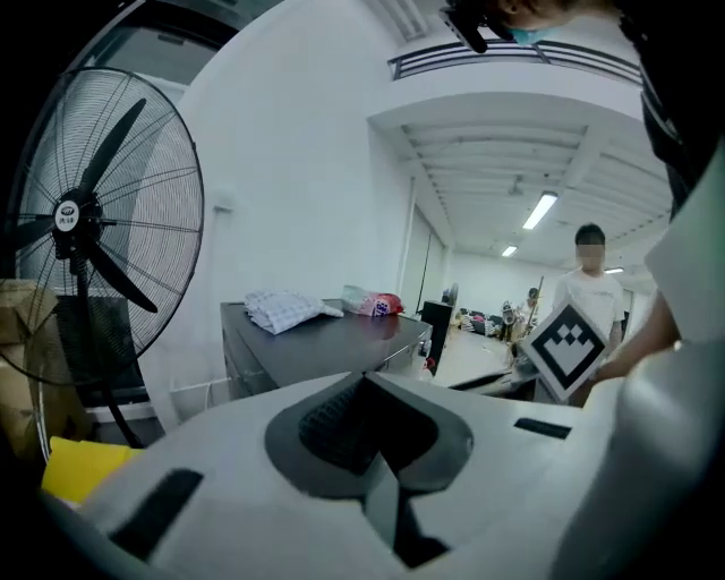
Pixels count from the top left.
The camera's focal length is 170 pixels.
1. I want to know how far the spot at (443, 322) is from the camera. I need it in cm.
214.0 centimeters
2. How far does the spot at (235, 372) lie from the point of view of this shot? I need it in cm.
36.6 centimeters
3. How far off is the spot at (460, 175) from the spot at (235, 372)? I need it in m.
3.018 meters
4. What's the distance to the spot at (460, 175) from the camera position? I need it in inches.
78.0 inches
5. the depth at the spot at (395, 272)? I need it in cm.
210.8 centimeters
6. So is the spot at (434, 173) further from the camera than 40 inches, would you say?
yes
